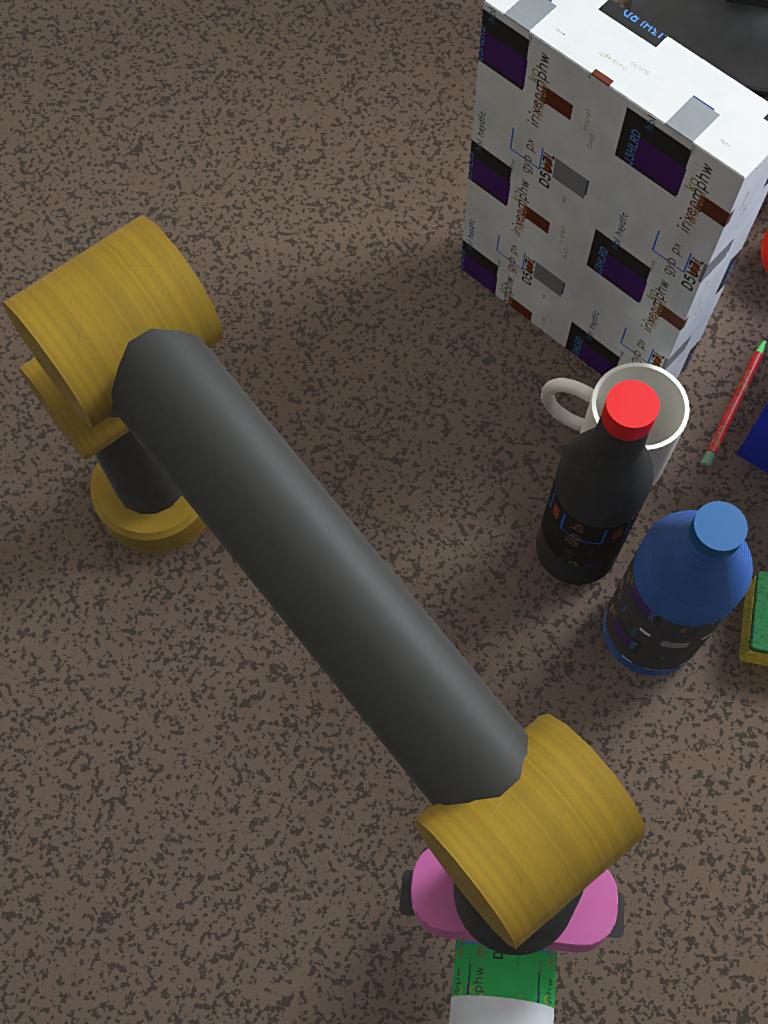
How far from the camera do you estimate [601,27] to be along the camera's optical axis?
0.718m

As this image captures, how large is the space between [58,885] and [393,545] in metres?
0.329

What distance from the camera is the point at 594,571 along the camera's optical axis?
86.5 cm

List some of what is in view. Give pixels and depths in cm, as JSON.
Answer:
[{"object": "bottle", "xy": [599, 488], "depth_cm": 74.7}, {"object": "box", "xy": [608, 179], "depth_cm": 76.6}]

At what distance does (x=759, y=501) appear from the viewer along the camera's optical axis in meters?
0.913

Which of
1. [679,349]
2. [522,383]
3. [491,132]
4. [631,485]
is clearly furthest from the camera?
[522,383]

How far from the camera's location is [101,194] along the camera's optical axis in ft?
3.353

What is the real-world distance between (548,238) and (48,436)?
0.405m

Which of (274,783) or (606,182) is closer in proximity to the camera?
(606,182)

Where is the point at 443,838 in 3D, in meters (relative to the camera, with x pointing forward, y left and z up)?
(0.498, -0.024, -0.133)

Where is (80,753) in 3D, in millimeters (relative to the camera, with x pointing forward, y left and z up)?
(848, 210, -167)

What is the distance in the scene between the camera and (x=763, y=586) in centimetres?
85.3

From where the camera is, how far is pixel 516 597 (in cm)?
88.7

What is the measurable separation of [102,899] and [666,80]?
24.56 inches

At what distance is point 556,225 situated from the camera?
0.845 meters

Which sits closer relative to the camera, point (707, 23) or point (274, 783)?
point (274, 783)

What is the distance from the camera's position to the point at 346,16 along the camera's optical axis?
1091mm

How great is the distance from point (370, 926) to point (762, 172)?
0.529 metres
